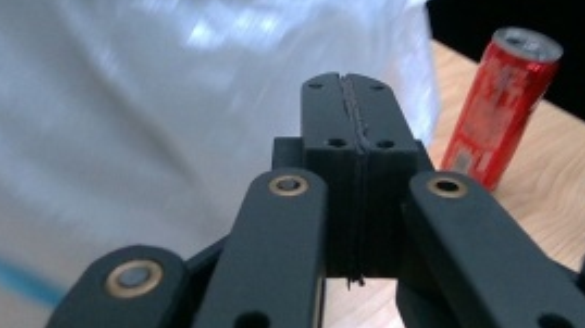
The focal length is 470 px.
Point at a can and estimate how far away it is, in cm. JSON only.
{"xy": [503, 107], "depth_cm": 38.7}
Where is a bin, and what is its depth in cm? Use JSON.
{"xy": [66, 90], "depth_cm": 13.0}
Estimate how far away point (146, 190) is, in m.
0.150
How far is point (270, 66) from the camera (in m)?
0.132
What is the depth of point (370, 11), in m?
0.162
